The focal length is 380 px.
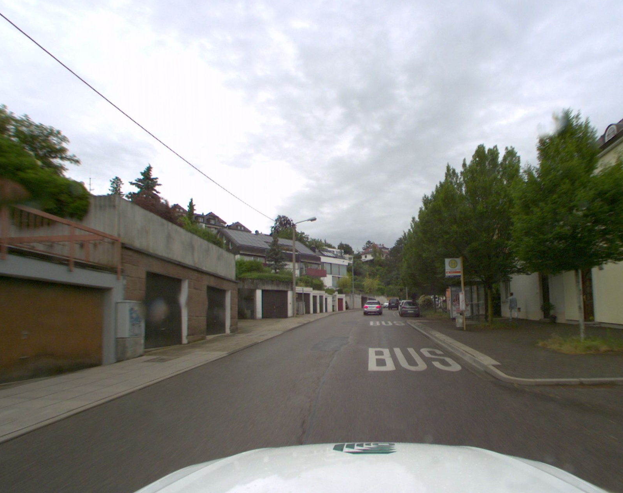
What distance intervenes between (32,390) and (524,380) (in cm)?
865

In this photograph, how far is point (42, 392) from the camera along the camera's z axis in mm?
6660

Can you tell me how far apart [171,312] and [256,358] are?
4.75 metres

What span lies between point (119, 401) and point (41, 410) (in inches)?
37.7

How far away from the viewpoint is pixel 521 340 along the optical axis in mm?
11339

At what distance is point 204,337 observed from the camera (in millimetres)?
15453

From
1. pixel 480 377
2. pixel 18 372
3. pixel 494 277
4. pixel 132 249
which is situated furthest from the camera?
pixel 494 277

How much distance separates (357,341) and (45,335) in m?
8.94

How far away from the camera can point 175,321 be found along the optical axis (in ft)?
45.1

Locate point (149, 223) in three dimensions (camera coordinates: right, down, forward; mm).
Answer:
(-4932, -615, 12661)

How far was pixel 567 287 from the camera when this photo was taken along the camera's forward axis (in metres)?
16.1

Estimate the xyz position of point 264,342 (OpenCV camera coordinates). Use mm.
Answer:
(-1673, 3515, 13823)

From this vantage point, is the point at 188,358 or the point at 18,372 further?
the point at 188,358

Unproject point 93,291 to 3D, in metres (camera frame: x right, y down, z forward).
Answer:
(-5.41, 1.17, 10.21)

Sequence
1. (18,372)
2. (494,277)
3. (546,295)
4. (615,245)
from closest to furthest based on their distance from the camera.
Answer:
(18,372)
(615,245)
(494,277)
(546,295)

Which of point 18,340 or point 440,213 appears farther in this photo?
point 440,213

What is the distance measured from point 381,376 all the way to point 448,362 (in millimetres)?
2448

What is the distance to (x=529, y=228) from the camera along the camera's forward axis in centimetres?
1009

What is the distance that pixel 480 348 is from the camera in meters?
9.71

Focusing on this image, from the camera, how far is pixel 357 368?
799 cm

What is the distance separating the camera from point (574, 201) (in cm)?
918

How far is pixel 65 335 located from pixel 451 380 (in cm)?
860

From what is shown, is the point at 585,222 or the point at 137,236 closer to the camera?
the point at 585,222
